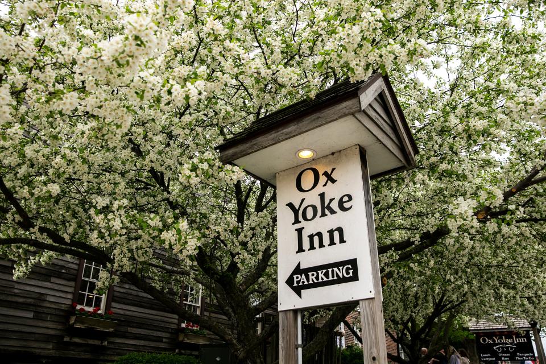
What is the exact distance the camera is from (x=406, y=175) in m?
6.67

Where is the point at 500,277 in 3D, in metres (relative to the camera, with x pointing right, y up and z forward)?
(5.92, -2.48, 10.60)

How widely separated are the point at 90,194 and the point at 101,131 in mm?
2644

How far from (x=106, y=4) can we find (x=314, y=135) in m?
2.68

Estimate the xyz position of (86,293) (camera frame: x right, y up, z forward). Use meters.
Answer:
(-4.36, -2.61, 9.52)

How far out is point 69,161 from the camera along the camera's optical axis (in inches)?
227

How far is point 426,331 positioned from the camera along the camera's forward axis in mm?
15750

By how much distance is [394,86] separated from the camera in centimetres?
770

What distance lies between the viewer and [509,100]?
18.0 feet

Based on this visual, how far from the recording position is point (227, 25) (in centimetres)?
582

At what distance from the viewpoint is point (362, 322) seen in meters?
3.51

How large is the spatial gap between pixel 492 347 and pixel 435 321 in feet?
8.12

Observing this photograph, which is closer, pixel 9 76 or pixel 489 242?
pixel 9 76

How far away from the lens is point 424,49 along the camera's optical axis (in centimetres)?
480

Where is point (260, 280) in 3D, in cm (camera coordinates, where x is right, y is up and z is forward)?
(-34, -260, 1073)

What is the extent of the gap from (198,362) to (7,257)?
446 cm

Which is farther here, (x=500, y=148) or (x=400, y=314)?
(x=400, y=314)

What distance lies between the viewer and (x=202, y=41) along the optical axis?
611cm

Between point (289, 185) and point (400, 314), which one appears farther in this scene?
point (400, 314)

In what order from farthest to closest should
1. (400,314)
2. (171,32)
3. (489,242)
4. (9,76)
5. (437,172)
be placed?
(400,314) → (489,242) → (437,172) → (171,32) → (9,76)

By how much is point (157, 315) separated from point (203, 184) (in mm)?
5227

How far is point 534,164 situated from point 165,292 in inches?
357

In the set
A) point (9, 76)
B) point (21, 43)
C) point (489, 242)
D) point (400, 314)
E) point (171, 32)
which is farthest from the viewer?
point (400, 314)
